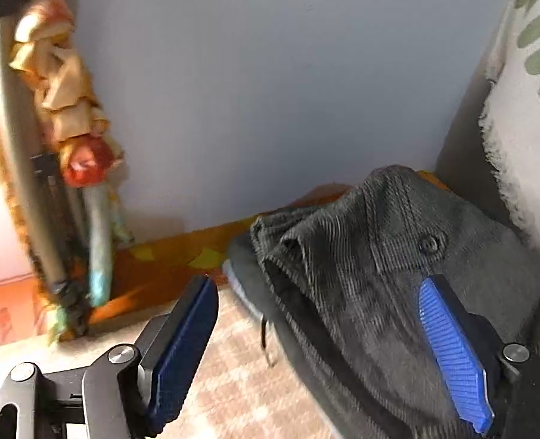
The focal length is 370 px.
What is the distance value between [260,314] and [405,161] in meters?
0.33

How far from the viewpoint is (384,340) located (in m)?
0.23

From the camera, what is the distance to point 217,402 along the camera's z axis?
0.27 m

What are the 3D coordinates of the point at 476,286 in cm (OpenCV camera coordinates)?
(15.0, 5.3, 23.7)

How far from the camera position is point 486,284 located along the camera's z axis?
233 millimetres

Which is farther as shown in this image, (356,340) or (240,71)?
(240,71)

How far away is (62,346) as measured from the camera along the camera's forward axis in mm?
277

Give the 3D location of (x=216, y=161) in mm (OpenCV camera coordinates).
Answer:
(-53, -55, 351)

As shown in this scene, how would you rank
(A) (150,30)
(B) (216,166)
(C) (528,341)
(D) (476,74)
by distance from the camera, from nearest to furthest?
(C) (528,341) → (A) (150,30) → (B) (216,166) → (D) (476,74)

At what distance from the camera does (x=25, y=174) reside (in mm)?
196

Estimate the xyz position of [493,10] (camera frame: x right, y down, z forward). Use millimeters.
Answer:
(294, -278, 366)

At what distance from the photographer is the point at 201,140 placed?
327 mm

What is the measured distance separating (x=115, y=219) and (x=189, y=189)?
0.10 meters

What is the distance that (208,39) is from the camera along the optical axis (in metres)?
0.26

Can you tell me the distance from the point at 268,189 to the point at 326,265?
17.2 cm

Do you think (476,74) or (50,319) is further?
(476,74)

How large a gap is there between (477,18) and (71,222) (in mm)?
502

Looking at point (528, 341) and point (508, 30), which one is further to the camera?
point (508, 30)

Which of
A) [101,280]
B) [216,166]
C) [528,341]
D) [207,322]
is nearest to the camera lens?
[207,322]

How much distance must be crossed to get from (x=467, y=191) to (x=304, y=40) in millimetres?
368

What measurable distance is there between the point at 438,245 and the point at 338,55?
0.661 ft

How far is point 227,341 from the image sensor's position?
30.8 centimetres

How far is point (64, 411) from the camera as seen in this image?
69 millimetres
